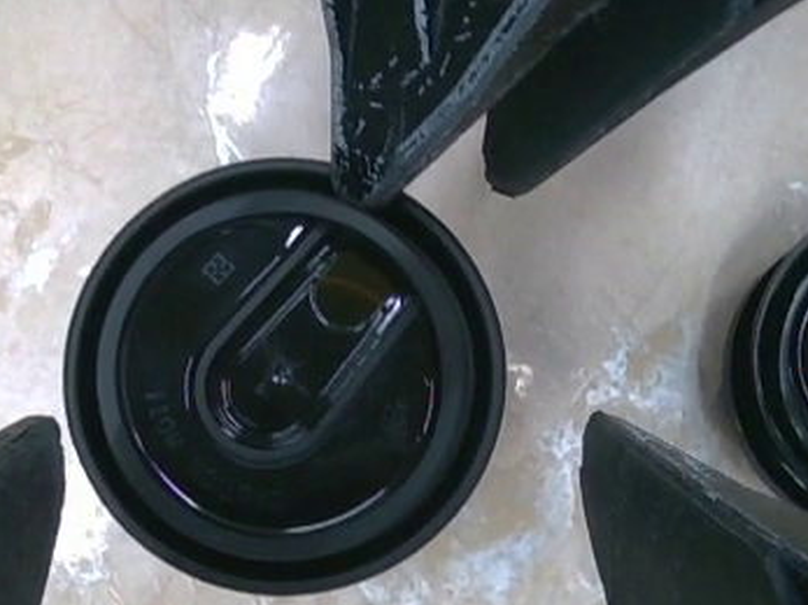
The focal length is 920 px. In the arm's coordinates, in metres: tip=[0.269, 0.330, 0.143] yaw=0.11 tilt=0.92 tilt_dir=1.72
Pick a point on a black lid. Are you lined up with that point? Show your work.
Black lid: pixel (287, 364)
Where the gripper would land if lowered vertically: (327, 425)
Offset right in the image ≈ -0.008 m
Offset up in the image ≈ 0.012 m
Image right, in the arm's axes = (cos(yaw), sin(yaw)) = (cos(0.11), sin(0.11)) = (0.994, 0.110)
Image up, in the arm's axes = (-sin(yaw), cos(yaw)) = (-0.110, 0.994)
Move = offset right × image right + offset up × image up = -0.008 × (0.994, 0.110) + 0.012 × (-0.110, 0.994) = (-0.009, 0.011) m
Target = tip + move = (0.269, 0.330) + (-0.009, 0.011) = (0.260, 0.341) m
Distance to move = √((-0.009)² + 0.011²) = 0.014 m
Lined up (within 0.02 m)? 0.014 < 0.02, so yes
